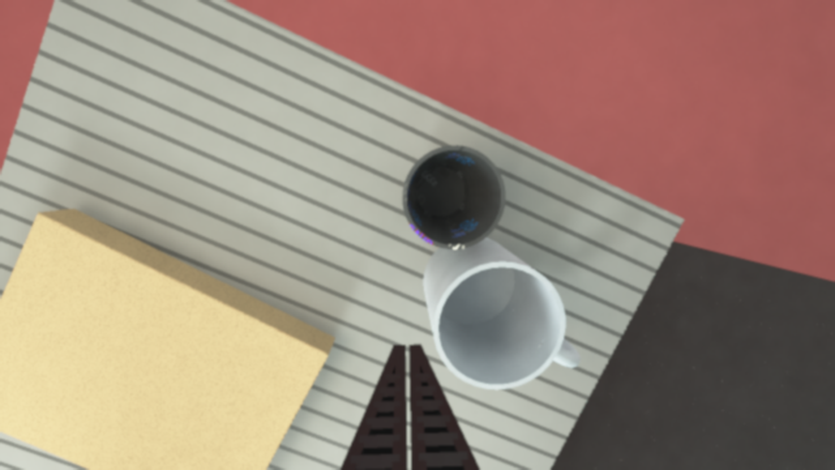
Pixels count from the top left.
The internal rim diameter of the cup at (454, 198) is 5.6 cm.
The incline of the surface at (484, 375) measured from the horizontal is 90°.
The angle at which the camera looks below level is 81°.
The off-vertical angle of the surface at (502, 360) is 0°.
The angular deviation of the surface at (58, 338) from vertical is 90°.
